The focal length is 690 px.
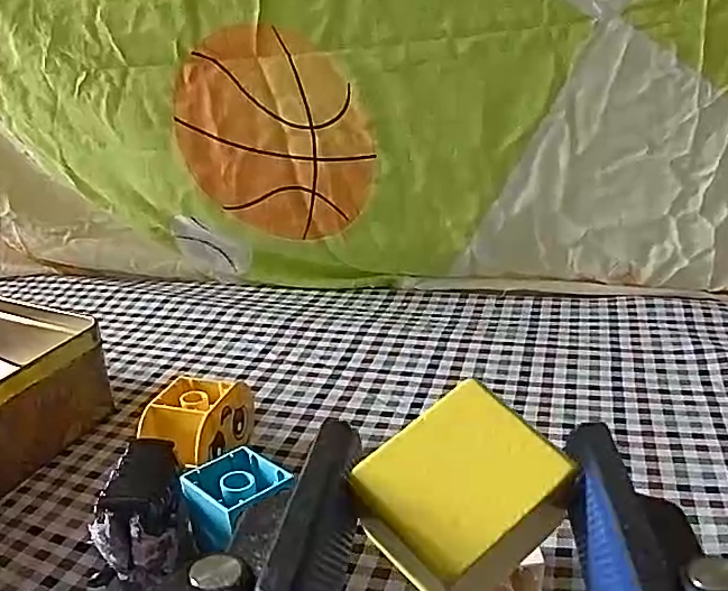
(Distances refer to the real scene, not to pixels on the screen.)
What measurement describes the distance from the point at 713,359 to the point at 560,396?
0.111 m

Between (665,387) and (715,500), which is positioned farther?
(665,387)

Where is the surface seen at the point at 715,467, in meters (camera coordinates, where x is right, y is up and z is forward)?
(0.165, -0.085, 0.292)

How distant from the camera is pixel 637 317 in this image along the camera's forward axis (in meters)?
0.458

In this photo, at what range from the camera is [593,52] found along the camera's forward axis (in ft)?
1.427

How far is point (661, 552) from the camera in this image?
8.0 centimetres

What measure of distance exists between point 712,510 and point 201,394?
0.771 ft

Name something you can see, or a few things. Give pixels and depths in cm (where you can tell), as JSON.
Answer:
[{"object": "blue brick", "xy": [233, 496]}, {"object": "yellow brick", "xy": [196, 417], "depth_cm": 29.2}, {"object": "yellow block", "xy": [466, 479], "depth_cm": 10.4}]

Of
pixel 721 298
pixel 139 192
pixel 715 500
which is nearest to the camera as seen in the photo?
pixel 715 500

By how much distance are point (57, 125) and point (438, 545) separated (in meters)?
0.533

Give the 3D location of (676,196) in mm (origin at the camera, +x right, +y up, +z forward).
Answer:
(224, 71, 457)

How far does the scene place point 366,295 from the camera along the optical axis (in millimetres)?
540

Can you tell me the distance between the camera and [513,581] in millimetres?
209

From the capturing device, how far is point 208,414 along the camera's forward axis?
0.290m

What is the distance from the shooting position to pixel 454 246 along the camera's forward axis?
0.502 metres

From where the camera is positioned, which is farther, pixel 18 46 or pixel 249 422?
pixel 18 46

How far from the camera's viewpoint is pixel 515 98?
1.493 feet

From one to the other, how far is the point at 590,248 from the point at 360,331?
179mm
